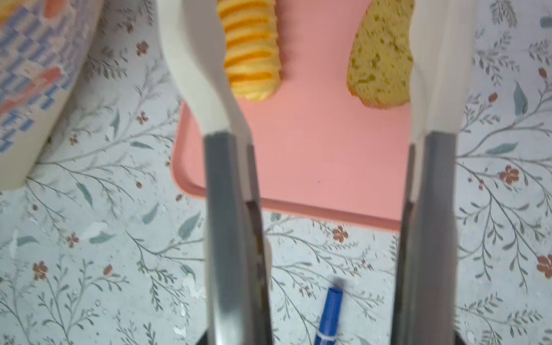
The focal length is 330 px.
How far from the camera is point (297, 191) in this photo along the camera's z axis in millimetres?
326

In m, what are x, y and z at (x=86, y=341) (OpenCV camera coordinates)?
(-0.184, 0.154, 0.392)

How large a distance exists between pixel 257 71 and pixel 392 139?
0.143m

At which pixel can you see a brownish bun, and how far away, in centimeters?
(381, 49), 28.2 centimeters

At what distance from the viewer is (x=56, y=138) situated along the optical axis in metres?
0.425

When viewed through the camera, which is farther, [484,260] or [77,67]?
[77,67]

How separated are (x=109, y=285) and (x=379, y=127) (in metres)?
0.314

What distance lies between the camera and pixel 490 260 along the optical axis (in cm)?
27.0

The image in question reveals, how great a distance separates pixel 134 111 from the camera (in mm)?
395

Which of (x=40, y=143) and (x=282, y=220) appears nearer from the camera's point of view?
(x=282, y=220)

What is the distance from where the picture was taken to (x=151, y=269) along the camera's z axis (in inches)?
14.74

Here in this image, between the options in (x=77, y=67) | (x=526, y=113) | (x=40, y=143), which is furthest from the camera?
(x=40, y=143)

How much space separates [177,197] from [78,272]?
12.9 centimetres

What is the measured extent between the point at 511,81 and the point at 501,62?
2.0cm

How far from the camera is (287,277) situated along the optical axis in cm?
32.8

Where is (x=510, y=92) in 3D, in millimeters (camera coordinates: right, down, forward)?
(220, -69, 268)

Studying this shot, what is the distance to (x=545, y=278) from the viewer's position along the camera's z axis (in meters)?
0.256

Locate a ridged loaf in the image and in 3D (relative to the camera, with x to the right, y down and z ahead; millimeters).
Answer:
(249, 23), at (-25, -135, 305)

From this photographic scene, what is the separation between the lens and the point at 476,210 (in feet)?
0.902
